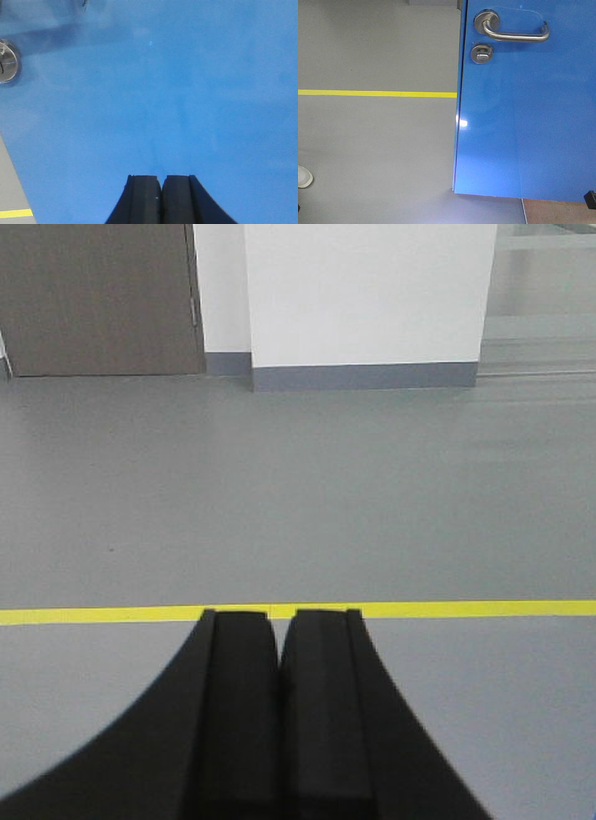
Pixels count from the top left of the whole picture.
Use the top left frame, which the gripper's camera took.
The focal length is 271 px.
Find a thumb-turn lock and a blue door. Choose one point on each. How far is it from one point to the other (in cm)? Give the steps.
Thumb-turn lock: at (1, 61), depth ≈ 35.5 cm
Blue door: at (194, 99), depth ≈ 36.4 cm
Gap across the image ≈ 25.5 cm
Depth gap = 36.4 - 35.5 = 0.9 cm
Straight-line distance = √(gap across the image² + depth gap²) = √(25.5² + 0.9²) = 25.5 cm
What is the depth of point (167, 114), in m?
0.378
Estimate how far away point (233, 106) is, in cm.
36.7
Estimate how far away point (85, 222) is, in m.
0.483
